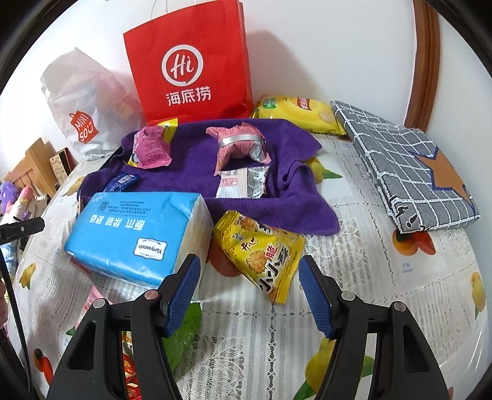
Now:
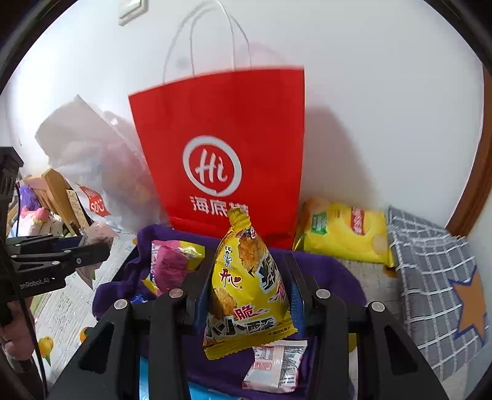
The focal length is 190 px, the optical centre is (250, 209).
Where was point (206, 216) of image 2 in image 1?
[178, 107]
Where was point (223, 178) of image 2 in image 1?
[190, 70]
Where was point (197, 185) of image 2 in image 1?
[171, 82]
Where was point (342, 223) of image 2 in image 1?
[290, 103]
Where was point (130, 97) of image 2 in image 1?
[124, 34]
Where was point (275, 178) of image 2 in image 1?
[225, 60]
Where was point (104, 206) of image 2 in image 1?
[93, 126]
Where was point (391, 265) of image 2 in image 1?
[343, 132]
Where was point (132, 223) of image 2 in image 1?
[117, 136]
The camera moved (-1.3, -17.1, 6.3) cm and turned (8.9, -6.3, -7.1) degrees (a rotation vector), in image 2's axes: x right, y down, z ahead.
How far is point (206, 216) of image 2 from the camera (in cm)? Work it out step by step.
Match in image 1: (178, 107)
Lens distortion: too large to triangulate
Depth ~ 29.0 cm
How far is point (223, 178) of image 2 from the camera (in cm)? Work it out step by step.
Match in image 1: (190, 70)
Lens distortion: too large to triangulate
Depth ~ 23.5 cm
